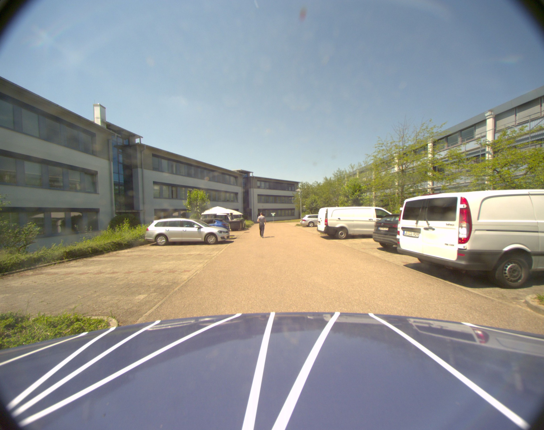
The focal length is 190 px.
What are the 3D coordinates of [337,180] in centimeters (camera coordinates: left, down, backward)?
(-1064, -598, -3139)

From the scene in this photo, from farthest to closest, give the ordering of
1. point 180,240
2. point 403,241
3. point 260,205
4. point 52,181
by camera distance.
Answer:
point 260,205
point 52,181
point 180,240
point 403,241

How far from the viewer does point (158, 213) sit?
25332 millimetres

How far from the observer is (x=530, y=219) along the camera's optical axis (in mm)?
3584

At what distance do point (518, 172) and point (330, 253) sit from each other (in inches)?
370

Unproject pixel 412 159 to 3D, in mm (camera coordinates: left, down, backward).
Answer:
(-11874, -4897, -16277)

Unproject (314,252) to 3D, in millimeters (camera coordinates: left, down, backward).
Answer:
(-1810, 1503, -8252)

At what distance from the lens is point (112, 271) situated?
610 cm

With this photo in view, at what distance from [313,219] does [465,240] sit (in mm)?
18545

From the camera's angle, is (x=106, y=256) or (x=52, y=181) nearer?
(x=106, y=256)

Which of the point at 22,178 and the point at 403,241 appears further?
the point at 22,178

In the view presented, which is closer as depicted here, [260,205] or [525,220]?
[525,220]

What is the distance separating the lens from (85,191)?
15559 mm

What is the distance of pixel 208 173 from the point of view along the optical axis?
100 feet

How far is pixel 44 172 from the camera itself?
12774 millimetres

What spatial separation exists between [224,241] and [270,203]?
3446 cm

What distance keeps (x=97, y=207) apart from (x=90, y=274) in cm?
1452

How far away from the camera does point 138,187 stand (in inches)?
812

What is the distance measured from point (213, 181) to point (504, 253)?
105 feet

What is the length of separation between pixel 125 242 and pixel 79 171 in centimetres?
1054

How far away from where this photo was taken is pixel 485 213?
356cm

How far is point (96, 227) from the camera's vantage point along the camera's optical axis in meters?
16.4

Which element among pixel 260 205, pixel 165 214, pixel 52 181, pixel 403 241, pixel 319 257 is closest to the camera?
pixel 403 241
